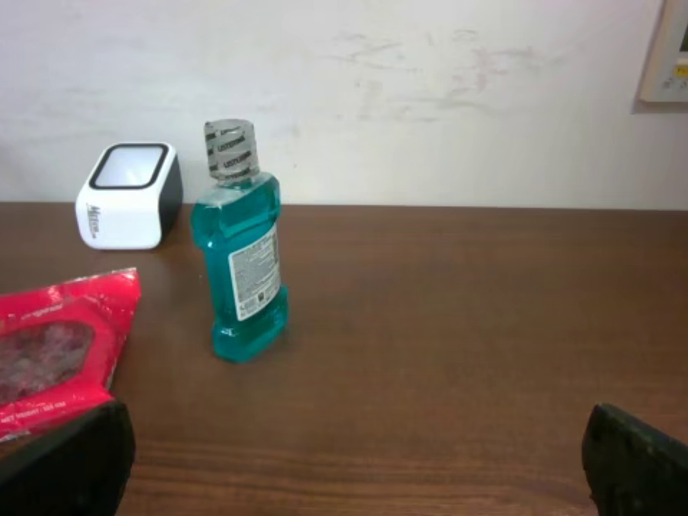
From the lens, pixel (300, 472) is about 11 inches away.
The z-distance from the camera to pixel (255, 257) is 13 inches.
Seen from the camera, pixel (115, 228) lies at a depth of 20 inches.
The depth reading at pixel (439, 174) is 24 inches.
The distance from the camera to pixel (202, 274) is 19 inches.
